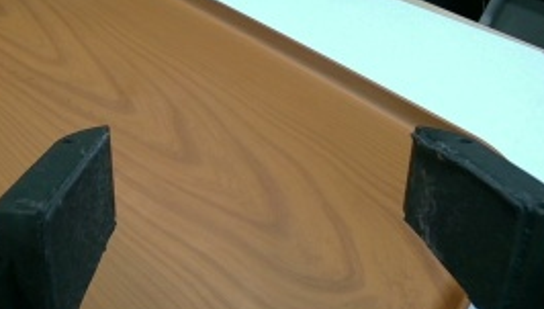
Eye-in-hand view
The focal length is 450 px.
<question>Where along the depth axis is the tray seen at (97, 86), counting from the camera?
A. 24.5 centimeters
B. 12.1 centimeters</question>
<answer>A. 24.5 centimeters</answer>
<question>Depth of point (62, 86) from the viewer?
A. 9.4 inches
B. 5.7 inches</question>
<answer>A. 9.4 inches</answer>
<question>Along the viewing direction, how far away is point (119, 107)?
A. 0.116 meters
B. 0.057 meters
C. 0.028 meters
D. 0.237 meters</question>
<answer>D. 0.237 meters</answer>
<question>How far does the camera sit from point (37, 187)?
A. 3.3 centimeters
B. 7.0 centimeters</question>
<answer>B. 7.0 centimeters</answer>
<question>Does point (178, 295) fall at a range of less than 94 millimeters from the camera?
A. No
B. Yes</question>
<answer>A. No</answer>
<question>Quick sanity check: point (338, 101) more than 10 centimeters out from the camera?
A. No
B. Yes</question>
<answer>B. Yes</answer>
